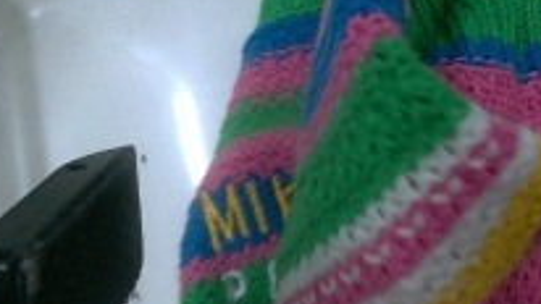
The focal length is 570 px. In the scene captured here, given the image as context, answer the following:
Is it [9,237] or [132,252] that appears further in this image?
[132,252]

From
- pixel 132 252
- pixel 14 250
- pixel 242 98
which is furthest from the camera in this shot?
pixel 242 98

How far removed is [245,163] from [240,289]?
0.029 meters

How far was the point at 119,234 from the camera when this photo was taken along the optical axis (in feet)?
0.296

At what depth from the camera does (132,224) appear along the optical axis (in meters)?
0.096

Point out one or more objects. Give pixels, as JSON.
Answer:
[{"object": "knitted cloth", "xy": [382, 234]}]

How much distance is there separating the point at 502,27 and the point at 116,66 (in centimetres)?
11.8

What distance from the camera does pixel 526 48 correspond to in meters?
0.124

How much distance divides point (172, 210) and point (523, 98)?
0.104 metres

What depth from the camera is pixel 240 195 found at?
0.135 metres

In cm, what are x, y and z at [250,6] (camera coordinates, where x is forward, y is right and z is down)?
(18.0, -0.6, -4.6)

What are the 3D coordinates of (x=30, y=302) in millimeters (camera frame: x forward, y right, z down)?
(66, -27, 17)

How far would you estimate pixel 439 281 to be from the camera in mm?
96

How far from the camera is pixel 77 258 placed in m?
0.077

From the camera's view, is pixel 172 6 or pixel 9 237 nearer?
pixel 9 237

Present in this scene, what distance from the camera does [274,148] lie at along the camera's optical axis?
0.448 feet

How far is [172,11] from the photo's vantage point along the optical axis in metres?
0.185

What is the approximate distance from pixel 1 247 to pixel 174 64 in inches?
4.75
